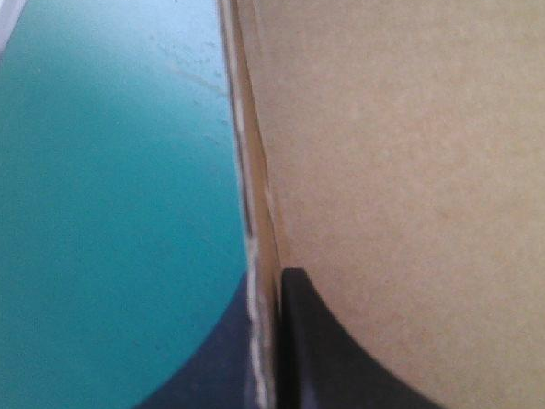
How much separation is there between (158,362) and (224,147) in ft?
0.555

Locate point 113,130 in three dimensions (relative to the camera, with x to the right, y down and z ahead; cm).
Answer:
(-13.3, -6.3, 38.0)

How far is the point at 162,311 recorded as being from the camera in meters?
0.349

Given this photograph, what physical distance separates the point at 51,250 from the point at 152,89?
0.175 metres

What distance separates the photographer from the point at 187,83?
1.131 feet

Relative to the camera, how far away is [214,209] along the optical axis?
1.076ft

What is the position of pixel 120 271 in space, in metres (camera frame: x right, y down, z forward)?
(-0.122, 0.054, 0.370)

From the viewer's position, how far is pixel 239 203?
319 millimetres

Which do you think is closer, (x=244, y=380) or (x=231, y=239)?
(x=244, y=380)

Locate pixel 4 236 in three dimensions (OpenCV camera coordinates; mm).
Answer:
(-261, 31, 447)

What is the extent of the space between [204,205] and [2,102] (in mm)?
266

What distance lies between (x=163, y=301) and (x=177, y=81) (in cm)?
17.0

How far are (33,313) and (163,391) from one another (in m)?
0.412

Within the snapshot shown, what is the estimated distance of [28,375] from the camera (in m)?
0.423

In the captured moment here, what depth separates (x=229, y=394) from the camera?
67 millimetres

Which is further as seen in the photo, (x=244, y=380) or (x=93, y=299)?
(x=93, y=299)

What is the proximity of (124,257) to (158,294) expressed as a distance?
0.045 meters

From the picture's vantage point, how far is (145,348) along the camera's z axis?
13.99 inches

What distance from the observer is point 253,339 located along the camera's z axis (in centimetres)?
8.5

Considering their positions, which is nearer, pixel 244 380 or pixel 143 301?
pixel 244 380

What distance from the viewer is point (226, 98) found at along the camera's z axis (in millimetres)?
327
